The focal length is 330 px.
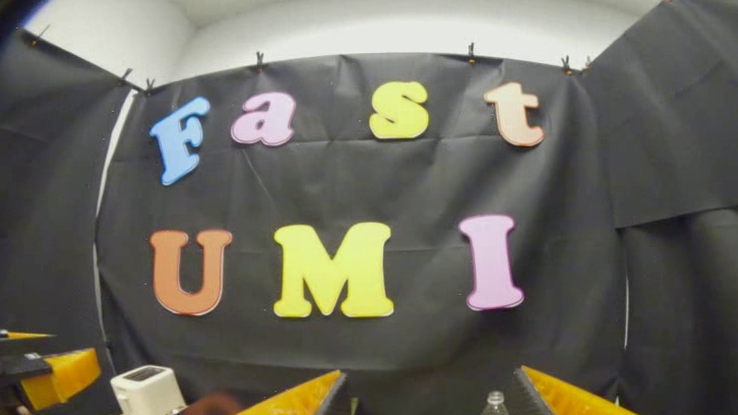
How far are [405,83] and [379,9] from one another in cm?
64.3

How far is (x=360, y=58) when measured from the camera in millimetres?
1124

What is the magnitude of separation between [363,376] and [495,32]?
157.2 centimetres

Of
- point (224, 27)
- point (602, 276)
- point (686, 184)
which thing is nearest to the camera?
point (686, 184)

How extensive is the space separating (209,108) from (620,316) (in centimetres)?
163.3

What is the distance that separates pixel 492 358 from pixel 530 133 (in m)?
0.810

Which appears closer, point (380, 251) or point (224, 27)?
point (380, 251)

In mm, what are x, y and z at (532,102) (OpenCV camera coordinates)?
(547, -437, 996)

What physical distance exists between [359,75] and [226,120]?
51.4cm

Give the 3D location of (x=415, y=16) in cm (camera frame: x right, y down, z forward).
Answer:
(16.2, -99.6, 125.3)

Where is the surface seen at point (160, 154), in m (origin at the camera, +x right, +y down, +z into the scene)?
(-0.784, -0.248, 1.027)

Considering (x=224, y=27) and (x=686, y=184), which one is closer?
(x=686, y=184)

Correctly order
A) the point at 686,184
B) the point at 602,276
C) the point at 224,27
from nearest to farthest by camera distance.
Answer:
the point at 686,184 → the point at 602,276 → the point at 224,27

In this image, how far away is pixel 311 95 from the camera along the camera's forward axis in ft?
3.647

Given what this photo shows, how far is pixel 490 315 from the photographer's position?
2.733 feet

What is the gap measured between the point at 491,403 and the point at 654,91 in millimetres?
1004

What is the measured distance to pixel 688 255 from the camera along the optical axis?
487 millimetres

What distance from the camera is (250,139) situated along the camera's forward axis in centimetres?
107.8

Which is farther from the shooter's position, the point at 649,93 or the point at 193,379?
the point at 193,379

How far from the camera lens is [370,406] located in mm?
802

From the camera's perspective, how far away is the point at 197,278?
947 millimetres

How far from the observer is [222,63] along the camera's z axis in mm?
1187

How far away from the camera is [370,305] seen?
35.43 inches
